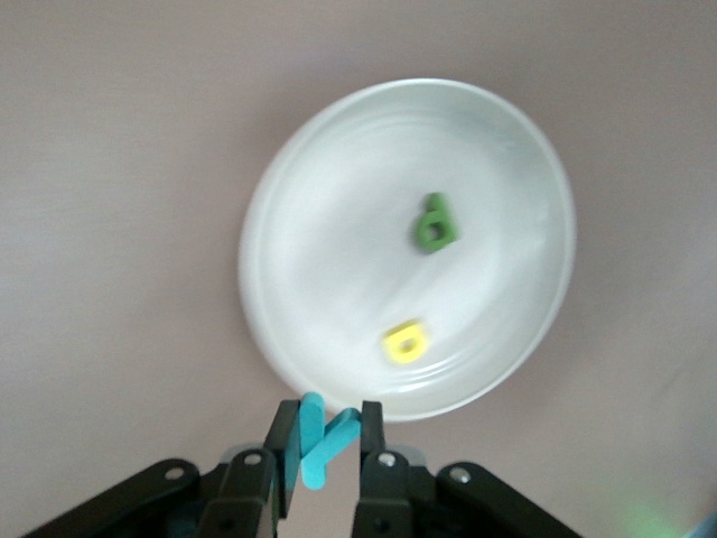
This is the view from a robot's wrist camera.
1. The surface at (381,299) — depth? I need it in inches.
10.6in
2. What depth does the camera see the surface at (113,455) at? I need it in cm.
25.9cm
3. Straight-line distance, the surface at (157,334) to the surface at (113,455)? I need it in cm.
8.3cm
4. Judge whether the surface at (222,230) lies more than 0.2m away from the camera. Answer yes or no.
yes
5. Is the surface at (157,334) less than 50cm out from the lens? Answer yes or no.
yes
